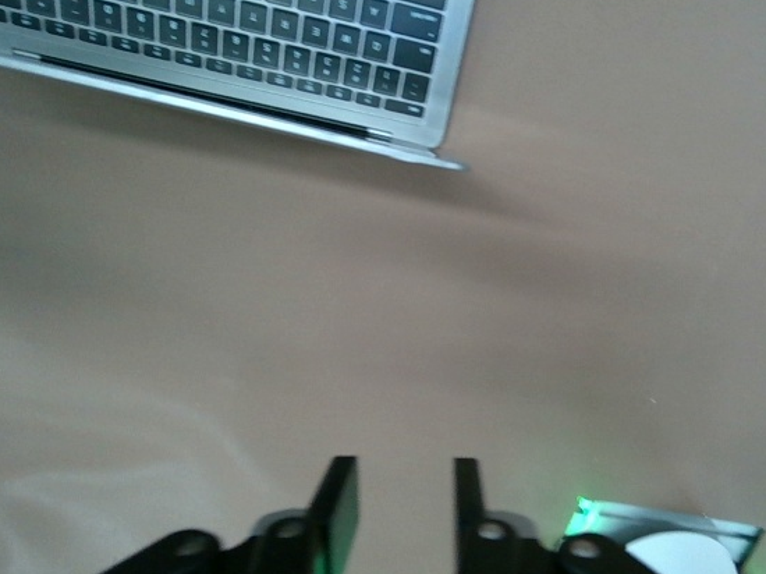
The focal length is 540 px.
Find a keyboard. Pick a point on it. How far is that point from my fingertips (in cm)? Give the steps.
Where the fingertips would meet: at (408, 489), depth ~ 16.4 cm
Keyboard: at (336, 29), depth ~ 32.8 cm
Ahead = object depth - fingertip depth = 32.8 - 16.4 = 16.4 cm
Right of the fingertips ~ -5.5 cm
Down from the fingertips ~ -22.1 cm
Straight-line distance = sqrt(ahead**2 + right**2 + down**2) = sqrt(16.4**2 + (-5.5)**2 + (-22.1)**2) = 28.1 cm
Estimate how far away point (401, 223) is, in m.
0.390
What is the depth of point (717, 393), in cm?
46.4
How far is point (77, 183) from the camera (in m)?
0.370
